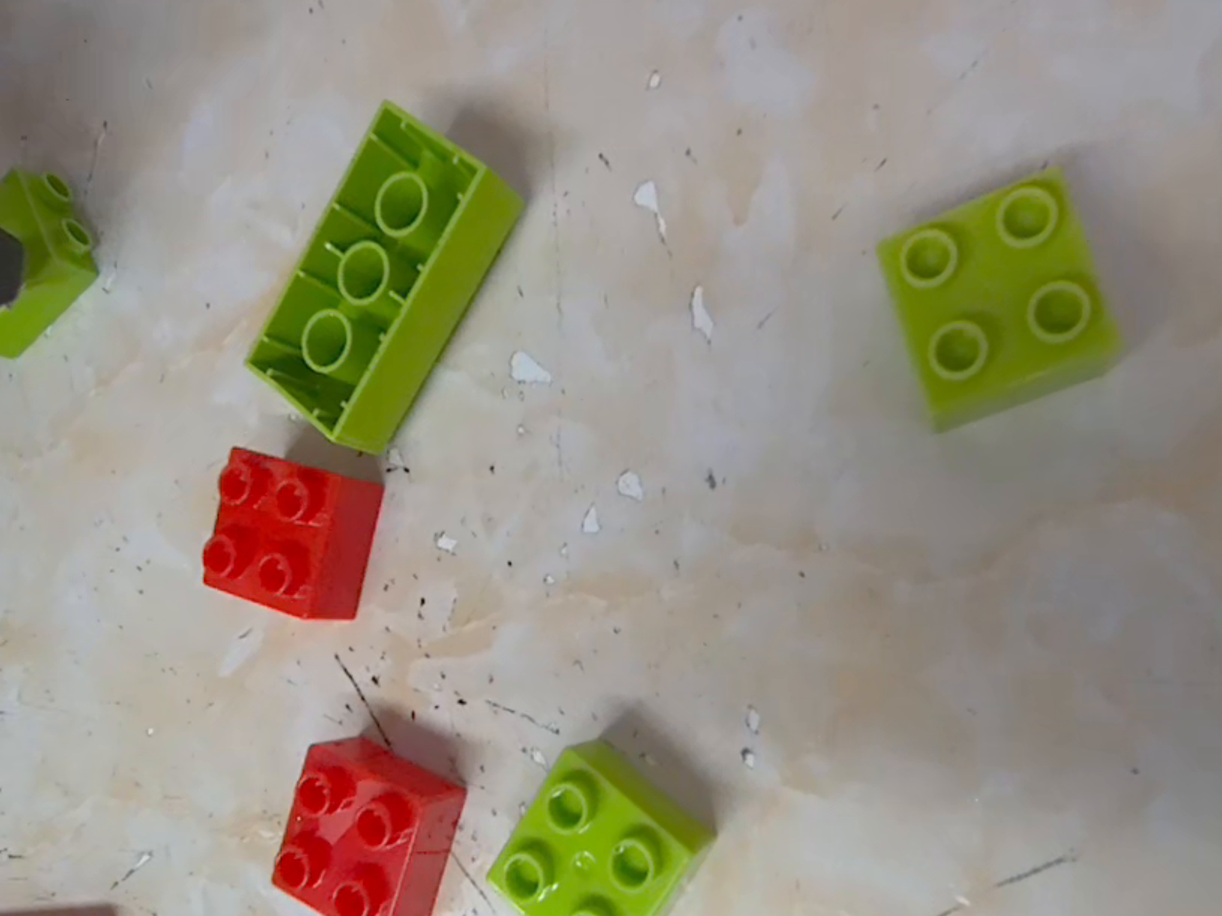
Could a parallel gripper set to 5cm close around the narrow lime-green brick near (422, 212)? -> yes
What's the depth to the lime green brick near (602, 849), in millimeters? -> Looks like 196mm.
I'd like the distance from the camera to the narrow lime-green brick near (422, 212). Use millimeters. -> It's about 230mm away.
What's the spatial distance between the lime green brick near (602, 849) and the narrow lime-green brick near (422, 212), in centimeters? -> Around 13.7cm.
